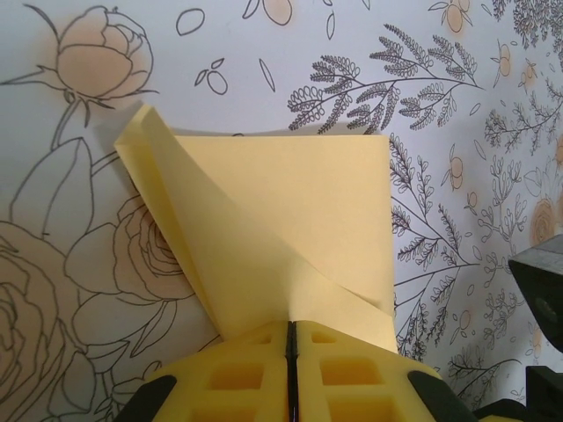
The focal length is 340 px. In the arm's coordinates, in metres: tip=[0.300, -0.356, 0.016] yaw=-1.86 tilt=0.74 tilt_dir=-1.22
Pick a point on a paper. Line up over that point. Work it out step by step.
Paper: pixel (281, 211)
Going straight down, the gripper lands at: (285, 333)
Offset right in the image ≈ -0.003 m
Offset up in the image ≈ 0.034 m
Image right, in the arm's axes = (cos(yaw), sin(yaw)) = (cos(-1.86), sin(-1.86)) = (-0.285, -0.958)
Image up, in the arm's axes = (-sin(yaw), cos(yaw)) = (0.958, -0.285)
Move = offset right * image right + offset up * image up = -0.003 * (-0.285, -0.958) + 0.034 * (0.958, -0.285) = (0.033, -0.007) m
Goal = tip + move = (0.300, -0.356) + (0.033, -0.007) = (0.333, -0.363) m
Length of the move = sqrt(0.033^2 + (-0.007)^2) = 0.034 m
Lined up before moving (within 0.02 m)? 0.034 >= 0.02, so no
